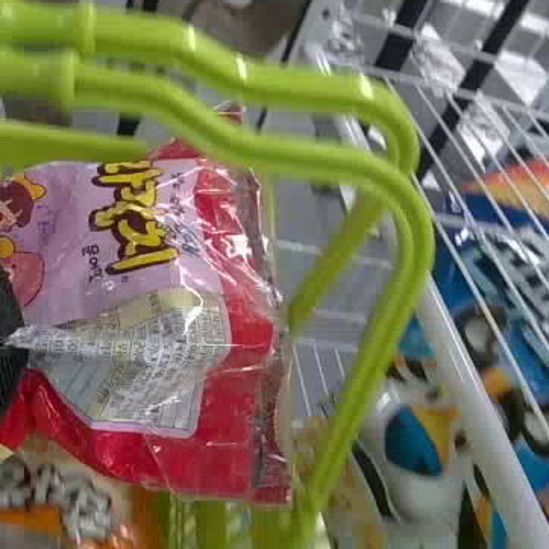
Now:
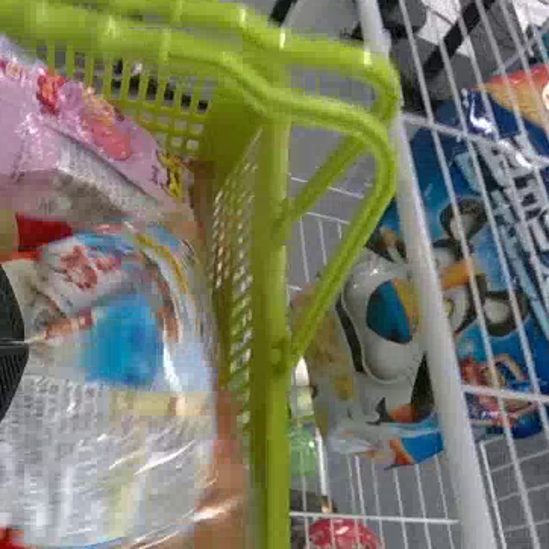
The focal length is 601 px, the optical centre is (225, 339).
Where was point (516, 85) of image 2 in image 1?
[513, 179]
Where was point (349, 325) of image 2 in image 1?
[366, 462]
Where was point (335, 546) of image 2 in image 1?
out of view
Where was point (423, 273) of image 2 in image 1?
[464, 386]
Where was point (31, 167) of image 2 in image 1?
out of view
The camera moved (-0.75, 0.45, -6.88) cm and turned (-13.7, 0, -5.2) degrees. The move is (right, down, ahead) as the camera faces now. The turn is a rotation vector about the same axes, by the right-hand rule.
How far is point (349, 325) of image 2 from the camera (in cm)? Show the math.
In image 1: (366, 462)
Lens distortion: small
Without the rotation = (366, 462) rotated by (13.7, 0, 5.2) degrees = (358, 329)
Disparity in x = 358 − 349 = 9 px, too small to triangulate
Depth ≈ 51.9 cm
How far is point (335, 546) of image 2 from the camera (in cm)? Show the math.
In image 1: out of view, so can't triangulate
Depth ≈ 57.6 cm
